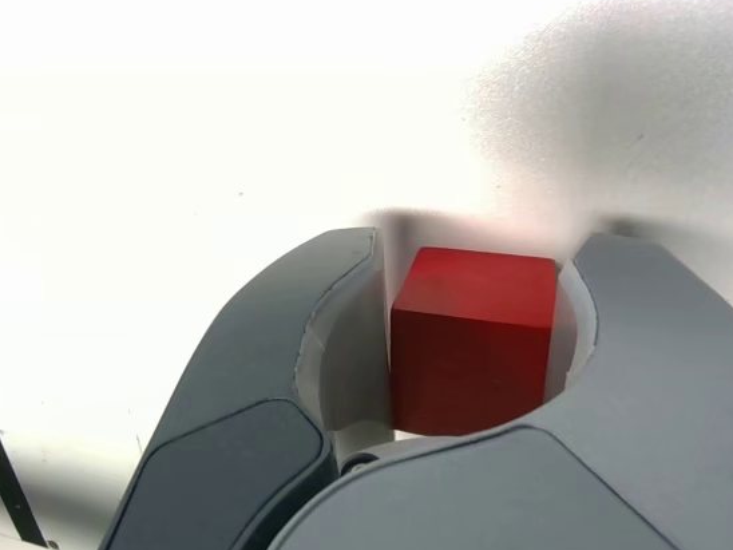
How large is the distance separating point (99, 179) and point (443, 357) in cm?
13.9

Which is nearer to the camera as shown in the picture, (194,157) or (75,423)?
(194,157)

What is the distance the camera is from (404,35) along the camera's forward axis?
0.137 m

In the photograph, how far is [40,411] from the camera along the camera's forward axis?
25.9 centimetres

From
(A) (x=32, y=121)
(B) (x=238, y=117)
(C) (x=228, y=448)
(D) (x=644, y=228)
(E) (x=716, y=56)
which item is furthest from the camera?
(A) (x=32, y=121)

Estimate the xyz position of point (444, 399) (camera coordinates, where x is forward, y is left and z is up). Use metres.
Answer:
(0.129, -0.020, -0.031)

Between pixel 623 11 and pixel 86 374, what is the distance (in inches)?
9.60

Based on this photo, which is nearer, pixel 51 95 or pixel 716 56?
pixel 716 56

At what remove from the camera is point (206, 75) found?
158 millimetres

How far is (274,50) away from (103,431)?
7.84 inches

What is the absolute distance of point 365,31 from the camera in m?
0.140

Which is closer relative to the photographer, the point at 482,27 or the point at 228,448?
the point at 228,448

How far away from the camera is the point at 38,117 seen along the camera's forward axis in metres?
0.182

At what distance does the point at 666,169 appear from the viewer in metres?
0.133

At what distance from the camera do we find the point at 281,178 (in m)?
0.166

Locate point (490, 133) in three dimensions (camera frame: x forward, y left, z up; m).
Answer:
(0.142, -0.034, 0.039)

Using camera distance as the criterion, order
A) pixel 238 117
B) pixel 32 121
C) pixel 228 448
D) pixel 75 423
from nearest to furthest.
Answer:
pixel 228 448 < pixel 238 117 < pixel 32 121 < pixel 75 423

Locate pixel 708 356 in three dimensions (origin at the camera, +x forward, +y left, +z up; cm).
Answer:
(6.9, -4.6, -1.1)

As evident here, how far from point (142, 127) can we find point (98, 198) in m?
0.036

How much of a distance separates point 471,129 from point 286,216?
0.065 metres

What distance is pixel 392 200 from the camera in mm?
158

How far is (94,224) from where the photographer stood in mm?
196

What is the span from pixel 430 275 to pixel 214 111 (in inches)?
3.33
